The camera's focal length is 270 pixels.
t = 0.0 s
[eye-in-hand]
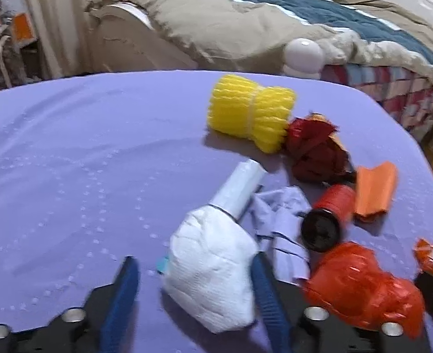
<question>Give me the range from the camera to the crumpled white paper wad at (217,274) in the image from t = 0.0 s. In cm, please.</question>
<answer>It's 10.3 cm away.</answer>
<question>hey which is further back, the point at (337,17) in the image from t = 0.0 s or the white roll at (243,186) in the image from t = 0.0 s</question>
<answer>The point at (337,17) in the image from t = 0.0 s, by depth.</answer>
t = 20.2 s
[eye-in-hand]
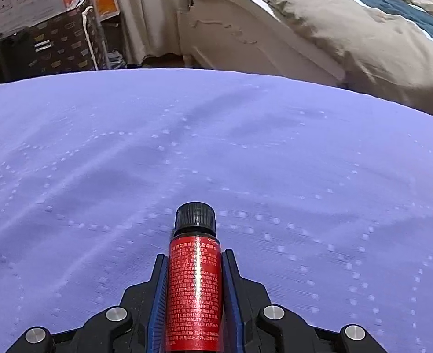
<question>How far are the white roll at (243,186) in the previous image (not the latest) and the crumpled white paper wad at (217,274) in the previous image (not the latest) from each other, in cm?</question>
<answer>About 7.7 cm apart.</answer>
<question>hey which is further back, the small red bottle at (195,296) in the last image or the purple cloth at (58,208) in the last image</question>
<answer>Probably the purple cloth.</answer>
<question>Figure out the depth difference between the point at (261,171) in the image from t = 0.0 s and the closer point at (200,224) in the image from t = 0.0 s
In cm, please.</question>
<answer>by 6.5 cm</answer>
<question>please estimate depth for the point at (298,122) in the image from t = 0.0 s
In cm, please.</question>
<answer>Estimated at 19.4 cm.</answer>
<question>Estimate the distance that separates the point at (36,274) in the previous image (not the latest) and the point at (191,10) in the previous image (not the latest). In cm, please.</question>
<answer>approx 58.0 cm</answer>
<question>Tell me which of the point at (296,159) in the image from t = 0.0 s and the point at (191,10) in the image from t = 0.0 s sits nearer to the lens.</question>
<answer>The point at (296,159) in the image from t = 0.0 s is in front.</answer>
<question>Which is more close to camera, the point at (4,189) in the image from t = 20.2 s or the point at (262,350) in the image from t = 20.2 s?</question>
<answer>The point at (262,350) in the image from t = 20.2 s is nearer the lens.</answer>
